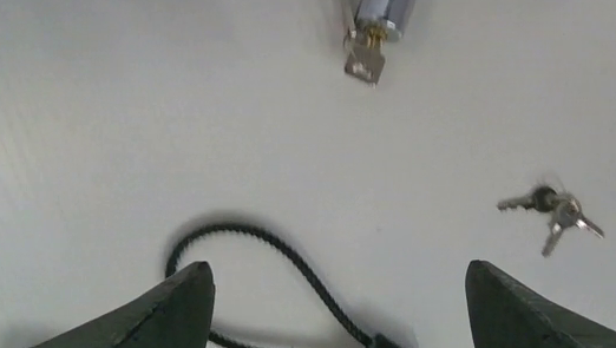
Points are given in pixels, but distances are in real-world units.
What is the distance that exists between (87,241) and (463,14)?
21.7 cm

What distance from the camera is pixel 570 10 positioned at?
10.24 inches

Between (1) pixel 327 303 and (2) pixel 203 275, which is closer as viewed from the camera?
(2) pixel 203 275

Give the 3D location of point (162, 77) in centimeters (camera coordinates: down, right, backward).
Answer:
(-4.6, -6.9, -25.4)

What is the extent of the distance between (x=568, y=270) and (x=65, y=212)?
25.9cm

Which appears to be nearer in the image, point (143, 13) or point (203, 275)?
point (203, 275)

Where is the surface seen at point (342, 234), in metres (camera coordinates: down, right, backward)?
(0.031, 0.018, -0.257)

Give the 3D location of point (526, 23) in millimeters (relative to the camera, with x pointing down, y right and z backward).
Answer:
(-78, 114, -259)

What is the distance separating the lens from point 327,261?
0.256 meters

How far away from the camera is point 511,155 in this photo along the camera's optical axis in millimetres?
259

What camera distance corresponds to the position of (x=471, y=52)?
25.8 cm

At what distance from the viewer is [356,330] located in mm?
249

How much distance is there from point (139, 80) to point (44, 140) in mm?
53

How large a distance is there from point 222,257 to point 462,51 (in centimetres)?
16.0

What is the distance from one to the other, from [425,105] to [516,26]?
63 millimetres

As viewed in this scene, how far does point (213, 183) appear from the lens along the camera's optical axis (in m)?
0.254

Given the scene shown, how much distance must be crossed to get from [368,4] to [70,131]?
0.153 meters

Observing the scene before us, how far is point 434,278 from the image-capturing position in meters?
0.258

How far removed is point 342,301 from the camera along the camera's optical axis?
0.257 meters

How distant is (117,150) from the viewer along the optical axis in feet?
0.830
